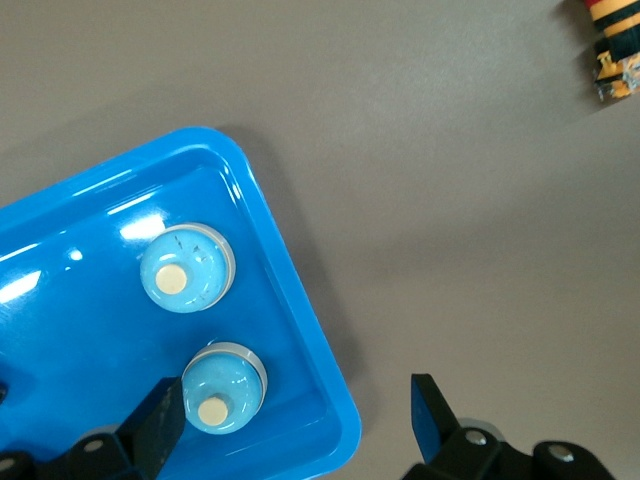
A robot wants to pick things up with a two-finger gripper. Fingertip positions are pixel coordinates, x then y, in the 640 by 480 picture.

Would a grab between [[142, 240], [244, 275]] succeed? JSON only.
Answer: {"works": true}

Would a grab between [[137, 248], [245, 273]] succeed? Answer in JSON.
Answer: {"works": true}

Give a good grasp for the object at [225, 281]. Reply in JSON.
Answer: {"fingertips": [[157, 217], [222, 313]]}

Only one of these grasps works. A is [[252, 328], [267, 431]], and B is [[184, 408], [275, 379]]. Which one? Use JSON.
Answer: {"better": "B", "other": "slips"}

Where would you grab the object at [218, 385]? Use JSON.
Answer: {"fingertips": [[175, 404], [281, 371]]}

